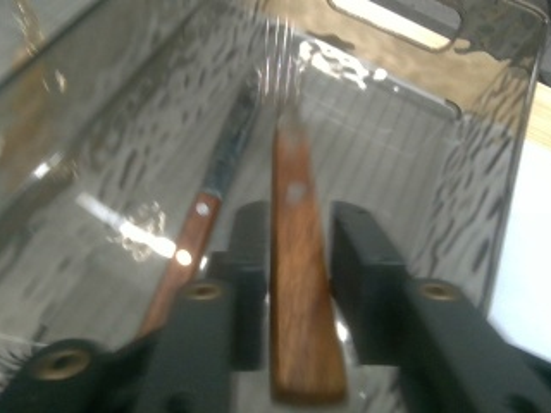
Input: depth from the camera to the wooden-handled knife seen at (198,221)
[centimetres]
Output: The camera is 19.9 cm from the wooden-handled knife seen at (198,221).
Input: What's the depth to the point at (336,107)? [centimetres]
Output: Approximately 24.7 cm.
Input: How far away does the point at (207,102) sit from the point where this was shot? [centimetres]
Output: Maybe 23.3 cm.
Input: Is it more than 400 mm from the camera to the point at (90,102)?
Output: Nope.
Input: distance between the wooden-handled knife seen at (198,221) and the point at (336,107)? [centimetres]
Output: They're about 11.9 cm apart.
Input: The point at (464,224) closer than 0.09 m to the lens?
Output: Nope.
